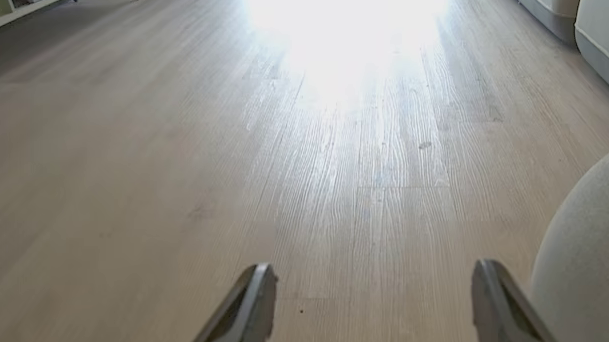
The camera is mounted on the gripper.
**Question:** Tell me the distance from the camera to the spot at pixel (321, 138). Answer in m. Leave out the unit.
**Answer:** 1.157

**Question:** Checking: how far is the spot at pixel (64, 212) from my camera right now in m? Leave out the unit.
**Answer:** 0.983

**Question:** how far the spot at pixel (508, 27) from the spot at pixel (557, 244)
Answer in m. Leave out the unit.
**Answer:** 1.649

**Question:** Quick sanity check: the spot at pixel (130, 172) more than 0.51 m out from the camera? Answer yes or no.
**Answer:** yes

**Question:** how far is the spot at pixel (321, 138) from the spot at pixel (603, 79) in real life
Answer in m. Leave out the unit.
**Answer:** 0.779

**Question:** Camera distance of the spot at pixel (557, 244) in m? Leave out the unit.
**Answer:** 0.381

**Question:** Any idea how far the spot at pixel (277, 182) is from the spot at pixel (130, 172) in m? Leave out the unit.
**Answer:** 0.321

**Question:** Is the spot at pixel (508, 27) farther from the camera than the spot at pixel (603, 79), or is it the other way around?
**Answer:** spot at pixel (508, 27)

